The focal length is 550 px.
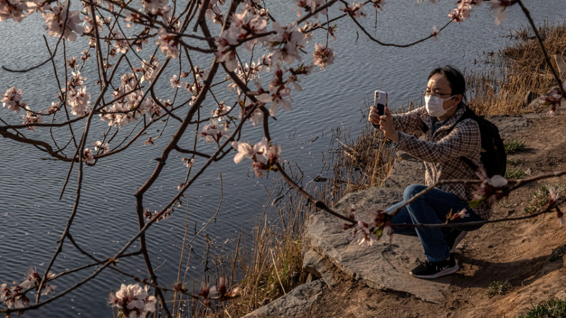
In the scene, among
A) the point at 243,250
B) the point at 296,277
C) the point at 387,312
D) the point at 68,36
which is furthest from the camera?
the point at 243,250

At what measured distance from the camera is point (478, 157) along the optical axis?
116 inches

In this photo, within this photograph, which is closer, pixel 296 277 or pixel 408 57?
pixel 296 277

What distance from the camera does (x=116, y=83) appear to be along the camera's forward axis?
297 inches

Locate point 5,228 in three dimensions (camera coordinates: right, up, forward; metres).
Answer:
(-2.50, -0.63, 4.99)

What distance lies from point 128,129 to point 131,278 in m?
2.60

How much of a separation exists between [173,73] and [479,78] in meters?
4.70

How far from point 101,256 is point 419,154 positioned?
3012mm

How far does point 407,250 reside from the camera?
3.52 metres

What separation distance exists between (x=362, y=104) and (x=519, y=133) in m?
2.57

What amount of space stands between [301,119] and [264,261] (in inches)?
146

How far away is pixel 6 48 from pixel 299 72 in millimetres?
8143

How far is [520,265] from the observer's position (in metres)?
3.22

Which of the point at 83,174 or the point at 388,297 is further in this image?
the point at 83,174

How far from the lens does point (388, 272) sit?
10.8 feet

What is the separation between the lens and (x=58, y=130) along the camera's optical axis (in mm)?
6520

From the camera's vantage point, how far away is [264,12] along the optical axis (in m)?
2.95

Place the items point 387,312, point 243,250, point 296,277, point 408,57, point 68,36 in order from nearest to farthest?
1. point 68,36
2. point 387,312
3. point 296,277
4. point 243,250
5. point 408,57

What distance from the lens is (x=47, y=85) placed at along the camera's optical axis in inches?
295

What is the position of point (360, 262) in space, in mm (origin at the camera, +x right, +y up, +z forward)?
(478, -642, 3432)

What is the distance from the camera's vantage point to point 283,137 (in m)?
6.88

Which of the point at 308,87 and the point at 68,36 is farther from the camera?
the point at 308,87

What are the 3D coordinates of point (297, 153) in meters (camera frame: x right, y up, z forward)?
(0.18, 0.07, 6.61)
